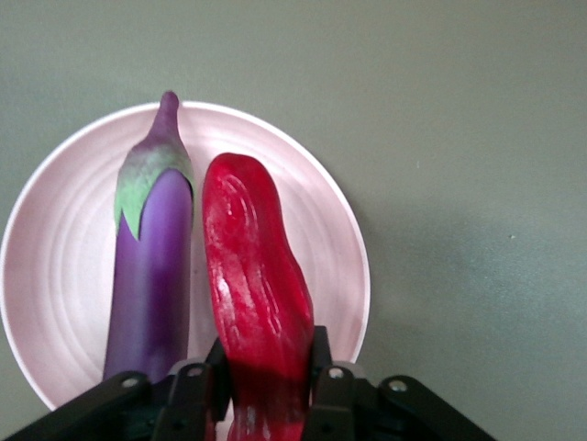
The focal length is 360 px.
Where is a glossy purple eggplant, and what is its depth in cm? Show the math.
Pixel: (151, 266)
Edge pixels: (117, 234), (190, 239)
Size in the image = √((190 − 117)² + (239 − 234)²) = 73 px
Physical size ≈ 3.3 cm
Depth = focal length × physical size / size in the image = 360 × 3.3 / 73 = 16.3 cm
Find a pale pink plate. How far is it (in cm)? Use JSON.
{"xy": [59, 247], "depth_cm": 20.3}
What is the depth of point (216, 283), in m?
0.12
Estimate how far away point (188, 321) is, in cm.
17.7
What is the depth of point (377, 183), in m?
0.21
